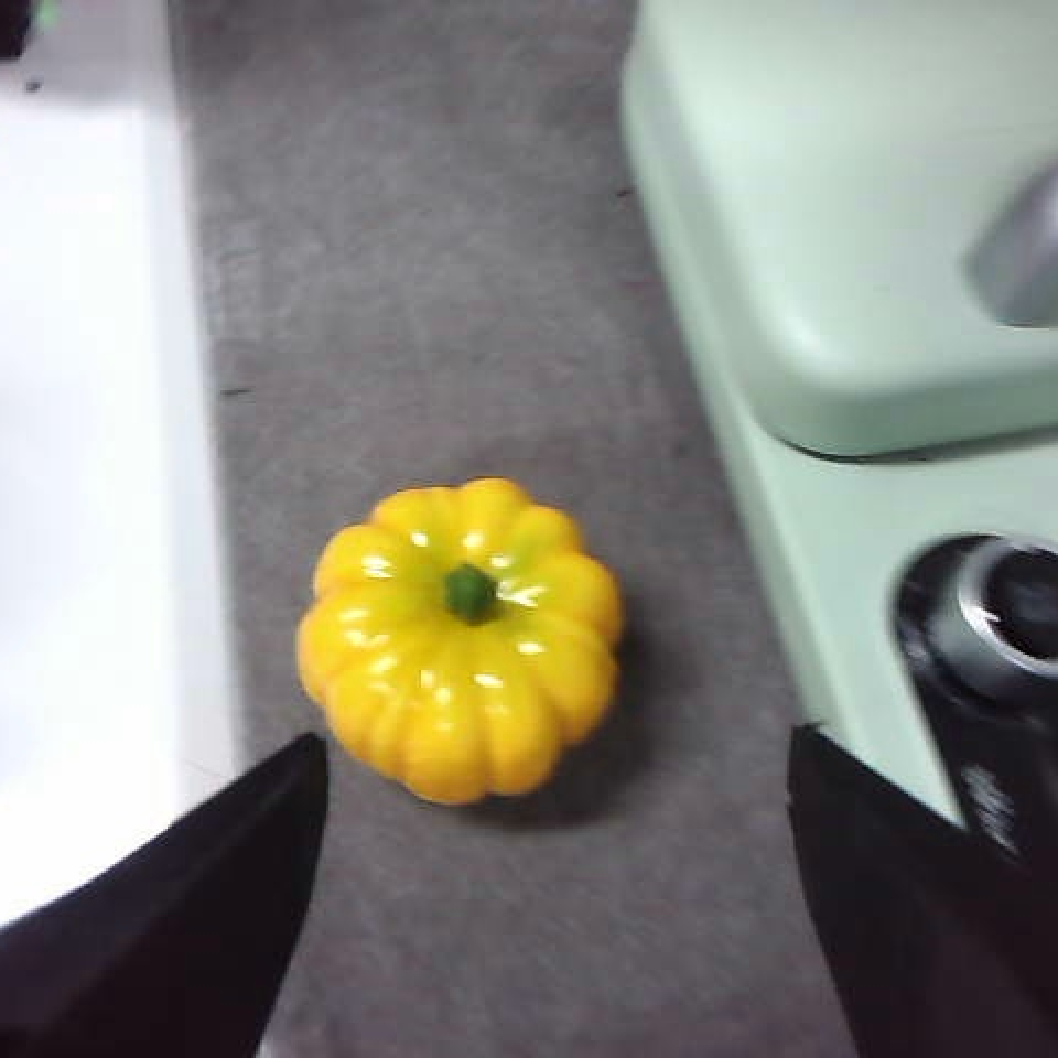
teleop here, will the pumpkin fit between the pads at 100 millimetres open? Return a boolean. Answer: true
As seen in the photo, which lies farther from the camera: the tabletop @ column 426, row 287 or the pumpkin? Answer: the tabletop
